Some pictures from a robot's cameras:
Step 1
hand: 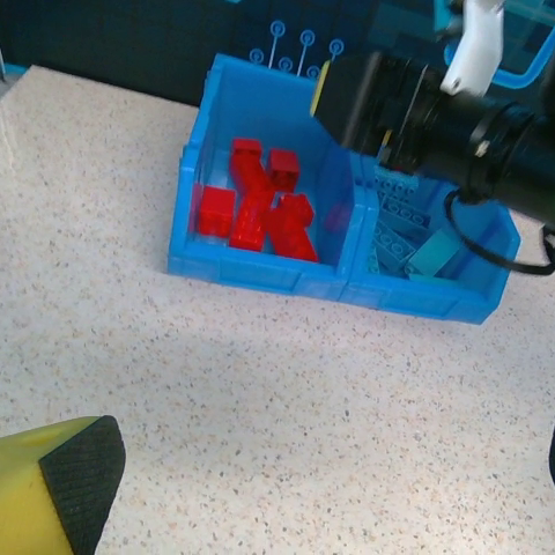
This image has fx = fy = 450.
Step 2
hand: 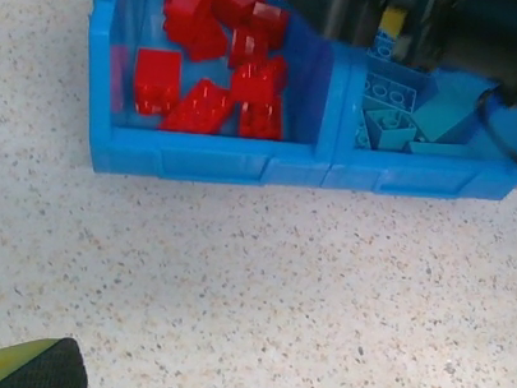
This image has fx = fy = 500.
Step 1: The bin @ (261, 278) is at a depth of 15 in.
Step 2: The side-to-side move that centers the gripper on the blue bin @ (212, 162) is 3 in to the left.
